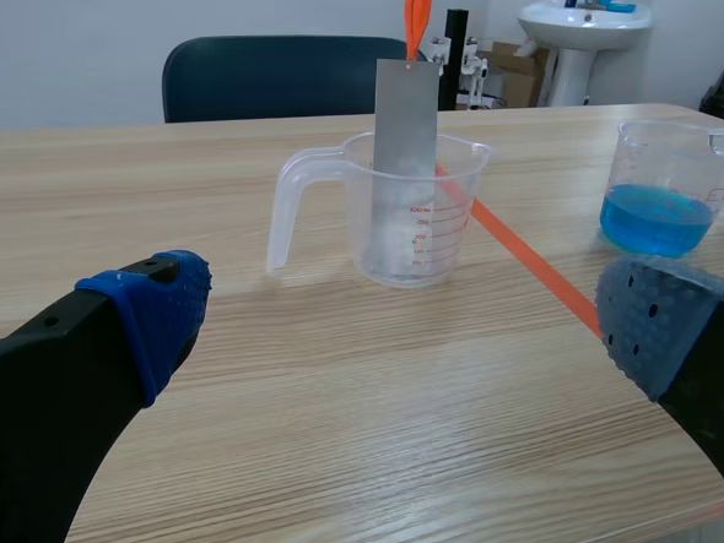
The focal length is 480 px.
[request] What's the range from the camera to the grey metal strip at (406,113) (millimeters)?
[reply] Approx. 339 millimeters.
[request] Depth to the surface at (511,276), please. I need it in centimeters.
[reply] Approx. 35.2 centimeters.
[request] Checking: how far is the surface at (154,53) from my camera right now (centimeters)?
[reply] Approx. 121.8 centimeters.
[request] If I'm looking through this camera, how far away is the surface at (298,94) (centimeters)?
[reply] Approx. 80.1 centimeters.
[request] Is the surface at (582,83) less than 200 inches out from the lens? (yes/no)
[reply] Yes.
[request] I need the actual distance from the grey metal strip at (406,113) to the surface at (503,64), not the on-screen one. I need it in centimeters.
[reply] Approx. 245.8 centimeters.
